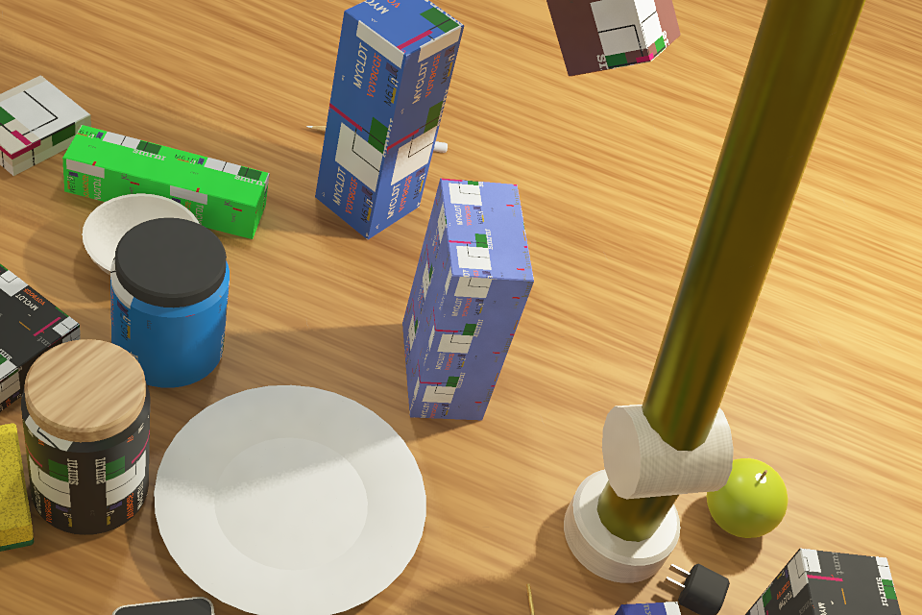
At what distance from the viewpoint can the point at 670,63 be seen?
1377 mm

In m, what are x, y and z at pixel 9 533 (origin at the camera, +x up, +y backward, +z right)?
(-0.154, -0.821, -0.308)

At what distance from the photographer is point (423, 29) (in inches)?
38.17

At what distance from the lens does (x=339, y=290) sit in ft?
3.455

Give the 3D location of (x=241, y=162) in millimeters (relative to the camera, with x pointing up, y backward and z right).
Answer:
(136, -1131, -206)

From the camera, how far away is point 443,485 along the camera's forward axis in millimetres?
944

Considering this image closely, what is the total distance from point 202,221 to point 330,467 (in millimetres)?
272

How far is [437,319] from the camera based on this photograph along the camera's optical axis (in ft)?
2.926

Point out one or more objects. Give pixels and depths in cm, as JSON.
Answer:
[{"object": "plug", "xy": [700, 589], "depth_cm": 90.1}]

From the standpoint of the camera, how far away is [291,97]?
1.206 m

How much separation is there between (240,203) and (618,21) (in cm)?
35.6

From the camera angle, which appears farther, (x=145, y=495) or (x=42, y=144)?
(x=42, y=144)

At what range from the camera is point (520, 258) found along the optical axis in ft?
2.871

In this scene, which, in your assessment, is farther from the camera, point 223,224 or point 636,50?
point 223,224

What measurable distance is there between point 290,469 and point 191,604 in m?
0.134

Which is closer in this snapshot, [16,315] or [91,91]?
[16,315]

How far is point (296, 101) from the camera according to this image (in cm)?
120.4

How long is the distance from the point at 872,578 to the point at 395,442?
366 mm
